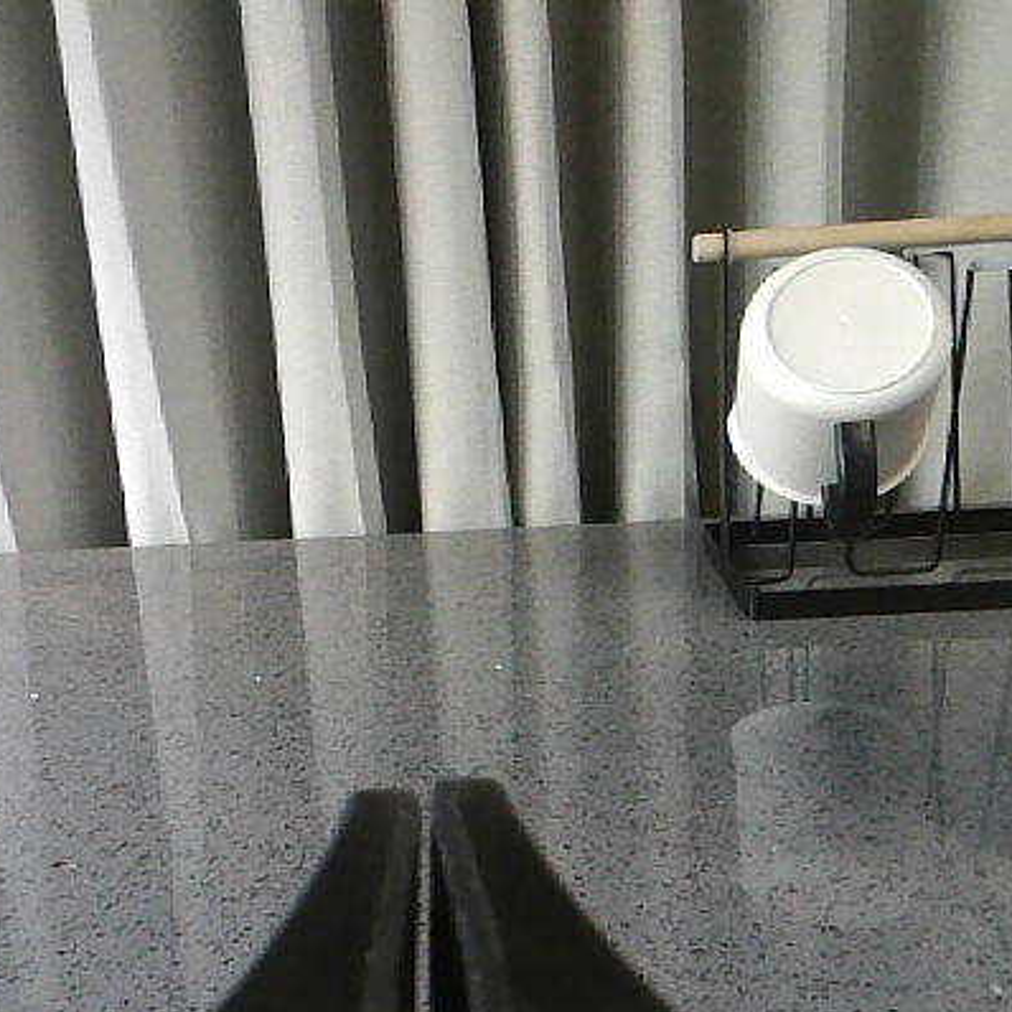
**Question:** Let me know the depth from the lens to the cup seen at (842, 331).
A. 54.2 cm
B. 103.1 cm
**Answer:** A.

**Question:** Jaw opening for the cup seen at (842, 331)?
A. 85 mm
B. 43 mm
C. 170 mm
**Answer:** A.

